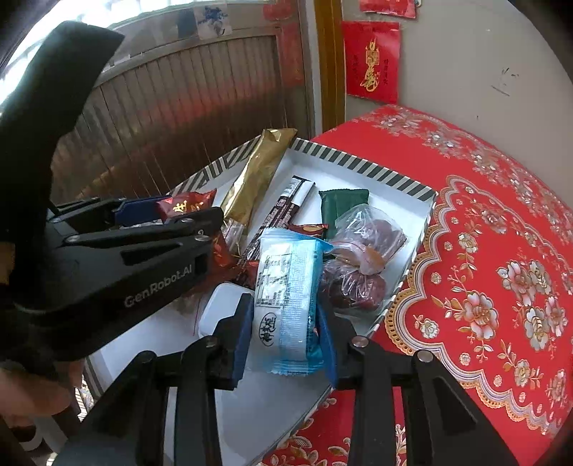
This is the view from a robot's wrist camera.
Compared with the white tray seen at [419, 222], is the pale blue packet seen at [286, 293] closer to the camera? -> Yes.
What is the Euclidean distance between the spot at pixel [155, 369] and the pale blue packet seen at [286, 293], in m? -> 0.071 metres.
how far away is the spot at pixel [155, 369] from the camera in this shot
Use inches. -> 2.4 inches.
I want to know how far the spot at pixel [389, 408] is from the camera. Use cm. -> 4.3 centimetres.
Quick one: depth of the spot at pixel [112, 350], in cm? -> 13.8 centimetres.
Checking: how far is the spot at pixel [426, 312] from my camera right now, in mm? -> 140 millimetres.
